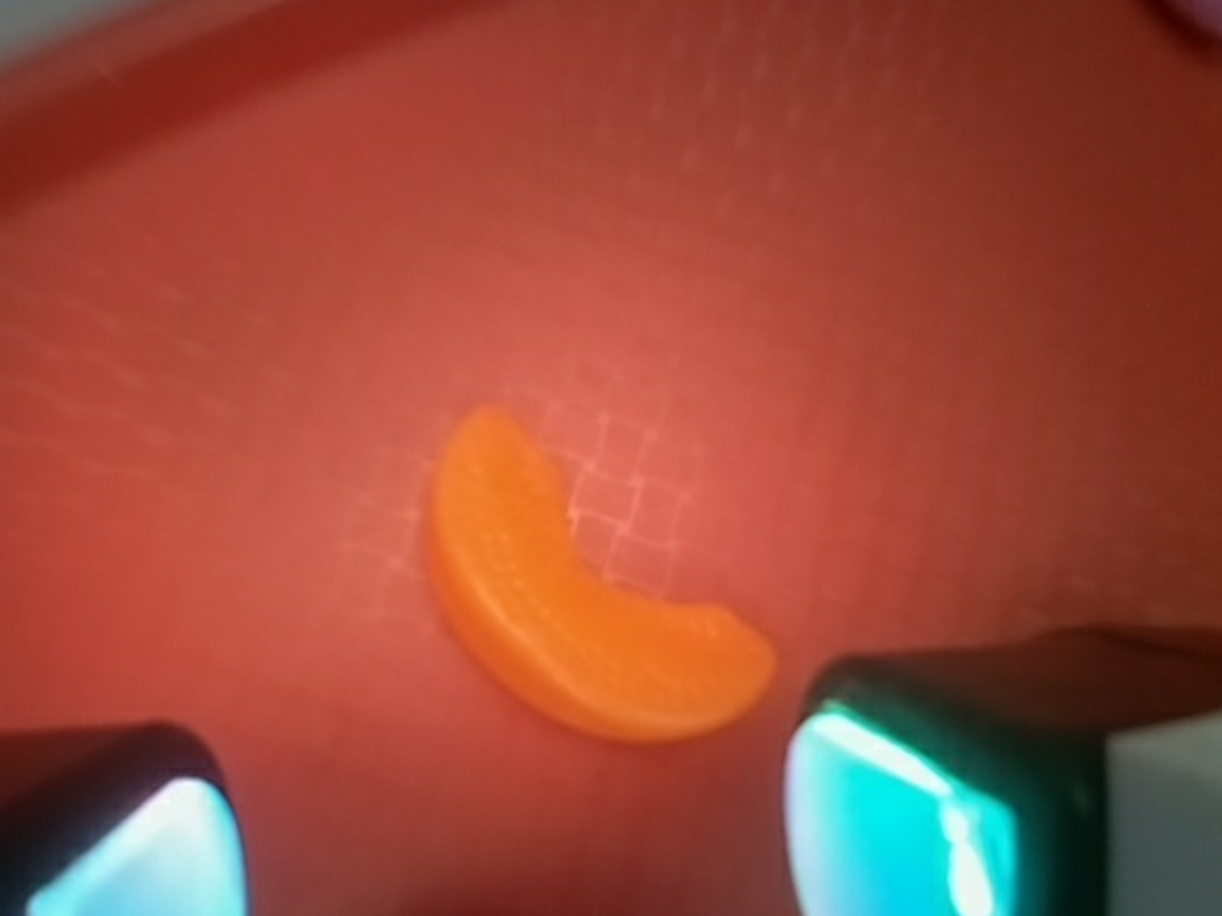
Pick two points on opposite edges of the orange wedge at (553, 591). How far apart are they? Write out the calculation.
Physical size ≈ 5.3 cm
Opposite edges: (430, 484), (713, 731)
Apparent size = √((713 - 430)² + (731 - 484)²) = 376 px
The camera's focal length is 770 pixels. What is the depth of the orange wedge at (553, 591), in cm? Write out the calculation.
Distance = focal length · physical size / apparent size = 770 · 5.3 / 376 = 10.9 cm
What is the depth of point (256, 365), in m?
0.126
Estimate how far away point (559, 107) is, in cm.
13.7
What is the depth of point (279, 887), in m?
0.112
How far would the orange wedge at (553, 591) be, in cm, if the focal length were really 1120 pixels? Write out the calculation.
Distance = focal length · physical size / apparent size = 1120 · 5.3 / 376 = 15.8 cm
